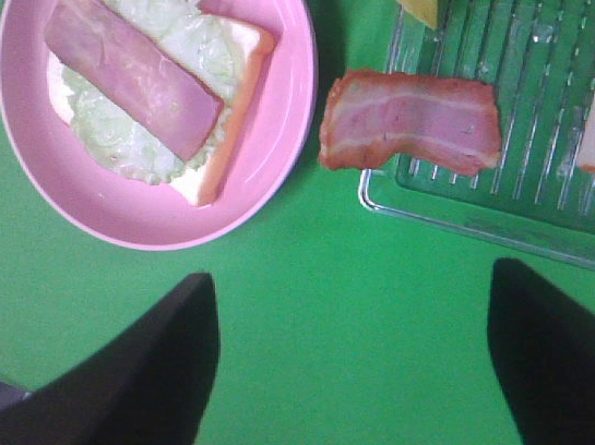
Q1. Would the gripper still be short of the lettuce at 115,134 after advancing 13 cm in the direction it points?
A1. Yes

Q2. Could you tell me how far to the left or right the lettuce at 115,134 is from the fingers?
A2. 0.128 m left

